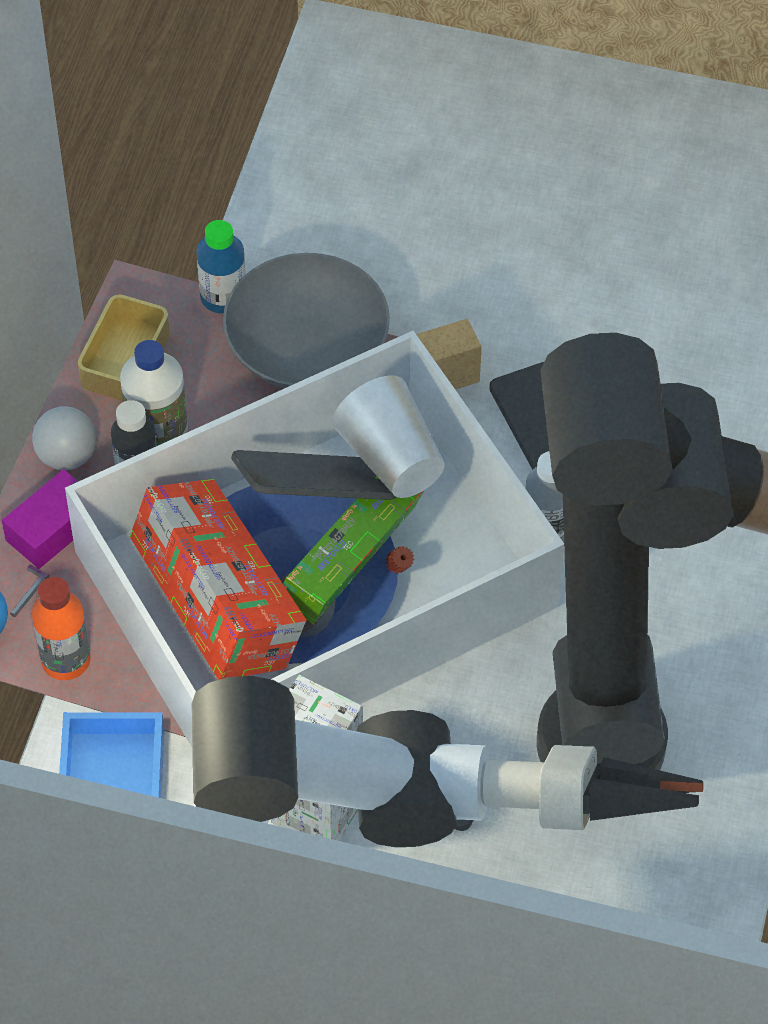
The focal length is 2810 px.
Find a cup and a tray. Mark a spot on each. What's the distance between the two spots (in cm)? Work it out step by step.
Cup: at (390, 435), depth ≈ 280.9 cm
Tray: at (114, 749), depth ≈ 277.2 cm
Gap across the image ≈ 41.3 cm
Depth gap = 280.9 − 277.2 = 3.7 cm
Straight-line distance = √(gap across the image² + depth gap²) = √(41.3² + 3.7²) = 41.5 cm
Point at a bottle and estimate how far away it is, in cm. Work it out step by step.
Position in the image: (60, 630)
Edge pixels: (35, 632), (84, 624)
Apparent size = √((84 − 35)² + (632 − 624)²) = 50 px
Physical size ≈ 4.8 cm
Distance = focal length × physical size / apparent size = 2810 × 4.8 / 50 = 269.8 cm
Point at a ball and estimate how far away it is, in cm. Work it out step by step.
Position in the image: (64, 438)
Edge pixels: (32, 438), (96, 438)
Apparent size = 96 − 32 = 64 px
Physical size ≈ 6.6 cm
Distance = focal length × physical size / apparent size = 2810 × 6.6 / 64 = 289.8 cm
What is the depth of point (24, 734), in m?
3.844
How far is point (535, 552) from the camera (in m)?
2.761
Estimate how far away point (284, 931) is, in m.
2.291
